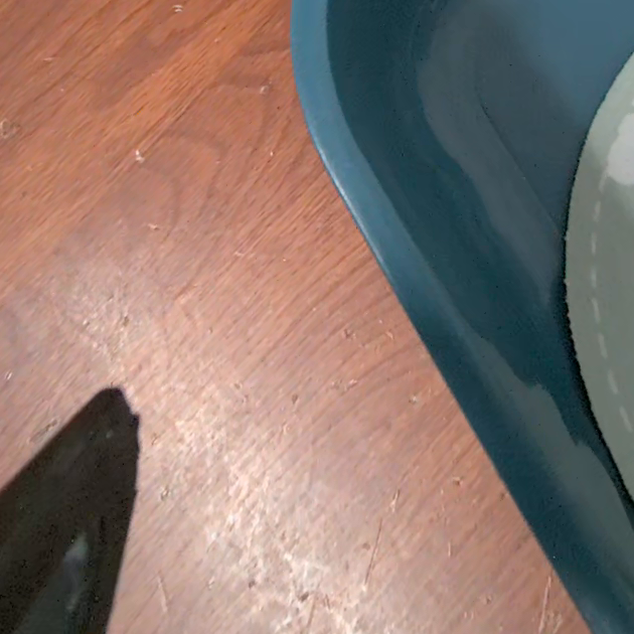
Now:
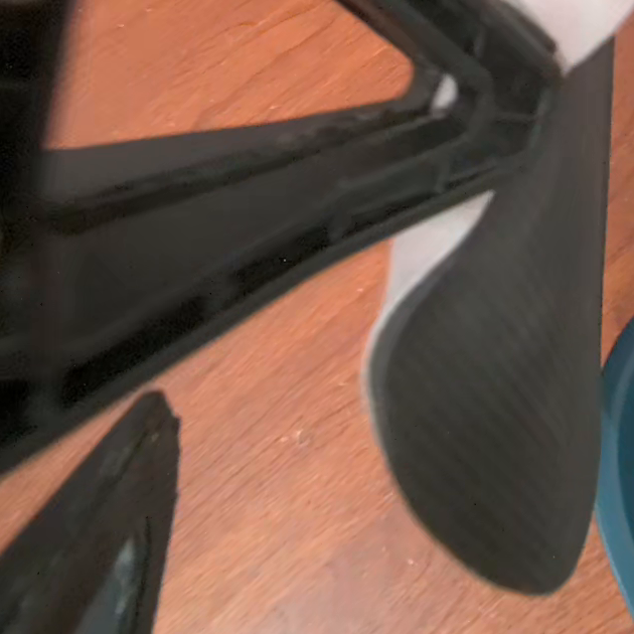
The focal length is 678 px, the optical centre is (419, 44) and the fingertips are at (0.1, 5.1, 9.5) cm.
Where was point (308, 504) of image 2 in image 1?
[23, 196]
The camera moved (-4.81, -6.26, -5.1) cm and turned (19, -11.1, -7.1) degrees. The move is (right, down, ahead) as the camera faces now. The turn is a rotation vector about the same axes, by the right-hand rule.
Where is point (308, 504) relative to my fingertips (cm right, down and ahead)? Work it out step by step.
In image 1: (23, 196)
Lens distortion: small
Corrected for the turn = (23, 196) rotated by (-19, 11.1, 7.1) degrees = (118, 385)
Disparity in x = 118 - 308 = -190 px
Pixels from centre = 118 - 419 = -301 px
Depth = (focal length × move right - pixels from centre × move ahead) / disparity = (678 × (-4.81) - (-301) × (-5.1)) / (-190) = (-3261.18 - 1535.1) / (-190) = -4796.28 / (-190) = 25.2 cm
Right of the camera ≈ -4.1 cm
Down from the camera ≈ 16.0 cm
From the fingertips = (right, down, depth) - fingertips = (-4.1, 16.0, 25.2) - (0.1, 5.1, 9.5) = (-4.2, 10.9, 15.7) cm
Is that point where the fingertips would close? no
